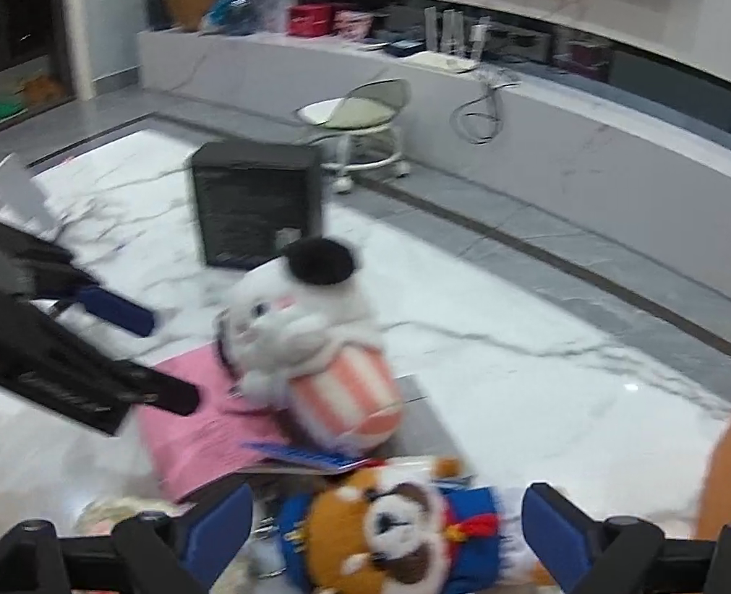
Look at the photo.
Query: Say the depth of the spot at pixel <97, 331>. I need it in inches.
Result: approximately 15.2 in
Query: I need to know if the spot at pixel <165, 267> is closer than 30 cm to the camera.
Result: nope
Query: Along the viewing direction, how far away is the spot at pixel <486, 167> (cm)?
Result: approximately 150.0 cm
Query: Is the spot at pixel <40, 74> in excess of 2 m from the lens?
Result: yep
